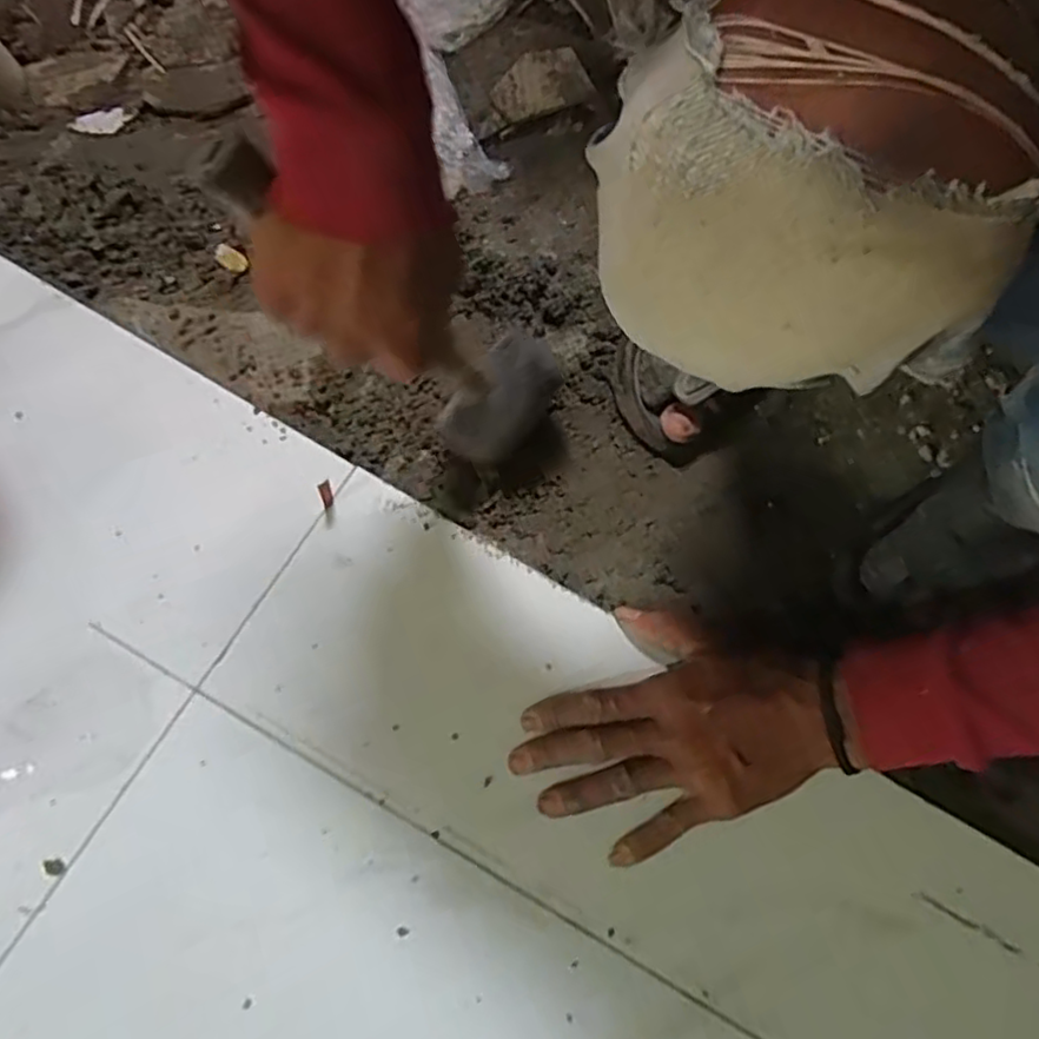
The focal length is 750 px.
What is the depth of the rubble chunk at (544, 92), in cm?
74.6
